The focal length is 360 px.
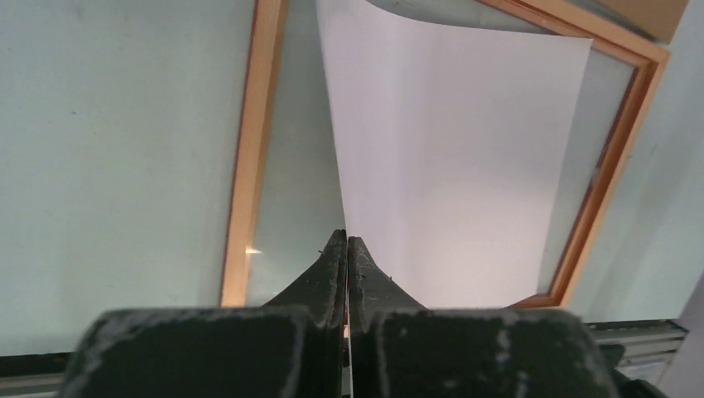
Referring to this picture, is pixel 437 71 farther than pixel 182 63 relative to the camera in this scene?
Yes

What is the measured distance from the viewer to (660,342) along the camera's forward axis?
2.184ft

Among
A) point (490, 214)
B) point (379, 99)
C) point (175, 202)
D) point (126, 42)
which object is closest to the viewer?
point (126, 42)

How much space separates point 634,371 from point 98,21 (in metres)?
0.925

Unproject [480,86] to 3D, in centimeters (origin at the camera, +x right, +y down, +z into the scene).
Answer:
(11.5, -10.3, 32.2)

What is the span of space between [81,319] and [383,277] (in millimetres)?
274

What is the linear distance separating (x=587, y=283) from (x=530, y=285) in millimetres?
122

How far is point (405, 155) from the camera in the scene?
31.6 centimetres

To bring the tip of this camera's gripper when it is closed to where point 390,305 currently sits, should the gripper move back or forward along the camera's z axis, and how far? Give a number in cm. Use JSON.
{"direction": "back", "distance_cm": 7.2}

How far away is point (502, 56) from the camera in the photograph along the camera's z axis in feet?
1.052

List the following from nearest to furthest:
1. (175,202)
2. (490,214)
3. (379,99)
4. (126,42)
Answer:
(126,42), (175,202), (379,99), (490,214)

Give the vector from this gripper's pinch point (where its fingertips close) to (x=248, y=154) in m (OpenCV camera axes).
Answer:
(-0.073, -0.050, 0.103)

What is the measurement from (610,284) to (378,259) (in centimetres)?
42.1

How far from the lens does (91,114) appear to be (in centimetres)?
22.1

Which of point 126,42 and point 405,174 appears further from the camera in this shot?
point 405,174

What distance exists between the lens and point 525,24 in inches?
12.56

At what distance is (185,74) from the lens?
23.3cm

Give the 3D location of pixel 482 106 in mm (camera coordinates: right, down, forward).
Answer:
(120, -88, 331)

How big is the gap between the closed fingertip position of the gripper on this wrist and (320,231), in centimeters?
16.3

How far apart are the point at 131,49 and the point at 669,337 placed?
0.938 metres

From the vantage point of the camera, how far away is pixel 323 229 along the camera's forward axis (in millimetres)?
311

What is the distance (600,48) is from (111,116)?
0.438 meters

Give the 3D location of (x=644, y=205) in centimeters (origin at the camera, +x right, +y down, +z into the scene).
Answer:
(41.0, 0.7, 49.7)

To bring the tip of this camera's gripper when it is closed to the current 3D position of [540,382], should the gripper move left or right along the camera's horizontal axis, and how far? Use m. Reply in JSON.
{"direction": "right", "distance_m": 0.017}

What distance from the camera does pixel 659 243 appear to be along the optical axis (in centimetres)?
54.9

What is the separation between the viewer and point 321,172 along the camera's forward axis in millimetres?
293
